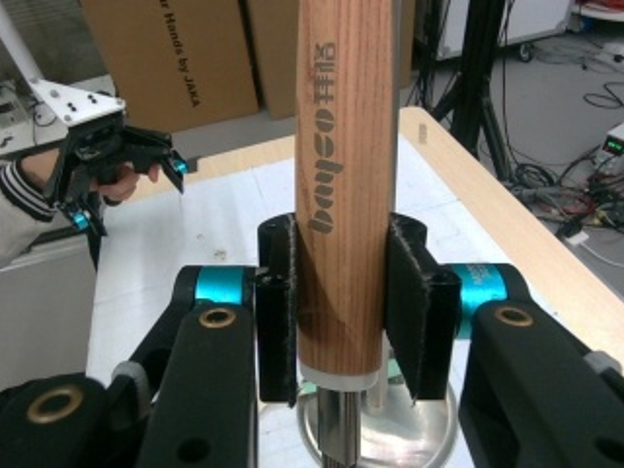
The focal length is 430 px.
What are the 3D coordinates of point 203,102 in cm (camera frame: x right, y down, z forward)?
(-52.4, -63.6, 202.1)

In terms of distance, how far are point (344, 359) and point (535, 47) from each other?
8.935 feet

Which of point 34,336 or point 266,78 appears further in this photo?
point 266,78

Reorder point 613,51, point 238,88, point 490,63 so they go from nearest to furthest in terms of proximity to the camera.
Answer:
point 490,63, point 238,88, point 613,51

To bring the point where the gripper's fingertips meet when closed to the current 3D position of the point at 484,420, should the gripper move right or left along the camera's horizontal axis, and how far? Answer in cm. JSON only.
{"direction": "right", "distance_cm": 2.4}

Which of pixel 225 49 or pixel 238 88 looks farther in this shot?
pixel 238 88

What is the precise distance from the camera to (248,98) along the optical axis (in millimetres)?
2081

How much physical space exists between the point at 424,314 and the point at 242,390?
0.037m

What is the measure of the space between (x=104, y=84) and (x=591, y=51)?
2.633m

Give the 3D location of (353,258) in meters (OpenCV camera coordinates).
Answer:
(0.009, 0.005, 0.092)

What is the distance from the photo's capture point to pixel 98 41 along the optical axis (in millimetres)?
1713

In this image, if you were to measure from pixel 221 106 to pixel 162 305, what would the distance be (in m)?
1.726

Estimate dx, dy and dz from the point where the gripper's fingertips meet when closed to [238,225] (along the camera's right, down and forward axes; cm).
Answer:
(-10.9, -1.9, 49.0)

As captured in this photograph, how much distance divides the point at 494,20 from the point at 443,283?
1479 mm

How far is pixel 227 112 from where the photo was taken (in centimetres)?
209.2

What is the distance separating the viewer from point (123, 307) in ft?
1.693

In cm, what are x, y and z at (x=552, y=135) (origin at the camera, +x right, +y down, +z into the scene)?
(98.1, -40.3, 176.3)

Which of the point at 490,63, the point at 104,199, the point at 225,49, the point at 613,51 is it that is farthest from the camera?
the point at 613,51

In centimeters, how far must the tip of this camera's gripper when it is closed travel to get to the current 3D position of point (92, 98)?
40.8

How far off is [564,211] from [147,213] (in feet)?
4.373

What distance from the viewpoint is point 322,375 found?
99 mm

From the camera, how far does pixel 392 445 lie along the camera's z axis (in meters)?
0.372

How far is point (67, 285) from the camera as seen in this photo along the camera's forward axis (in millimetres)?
1416

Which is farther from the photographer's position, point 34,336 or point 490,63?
point 490,63

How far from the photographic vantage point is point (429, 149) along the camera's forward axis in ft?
2.344

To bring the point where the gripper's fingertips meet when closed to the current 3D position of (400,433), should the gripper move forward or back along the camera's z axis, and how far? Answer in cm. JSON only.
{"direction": "forward", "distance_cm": 26.5}

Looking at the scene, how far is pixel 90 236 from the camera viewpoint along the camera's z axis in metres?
0.620
